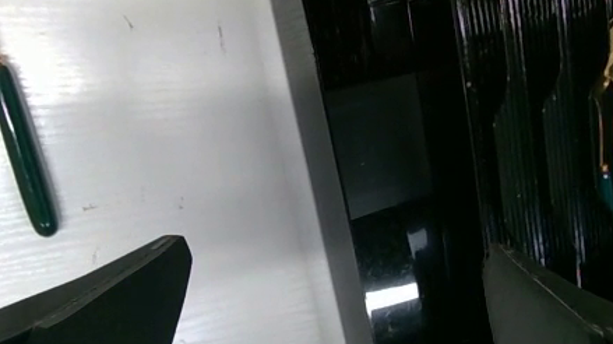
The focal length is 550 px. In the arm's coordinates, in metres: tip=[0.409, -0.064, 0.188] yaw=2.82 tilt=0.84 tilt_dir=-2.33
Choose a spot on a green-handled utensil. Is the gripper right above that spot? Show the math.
Green-handled utensil: pixel (17, 133)
Where the gripper would land: (214, 179)
Offset right in the image: about -0.093 m
Offset up in the image: about 0.027 m
Image right, in the arm's axes = (cos(yaw), sin(yaw)) = (cos(2.82), sin(2.82)) = (-0.949, 0.316)
Image up, in the arm's axes = (-sin(yaw), cos(yaw)) = (-0.316, -0.949)
Move = offset right * image right + offset up * image up = -0.093 * (-0.949, 0.316) + 0.027 * (-0.316, -0.949) = (0.080, -0.055) m
Goal = tip + move = (0.409, -0.064) + (0.080, -0.055) = (0.489, -0.119) m
Distance to move = sqrt(0.080^2 + (-0.055)^2) = 0.097 m
Lined up (within 0.02 m)? 0.097 >= 0.02, so no
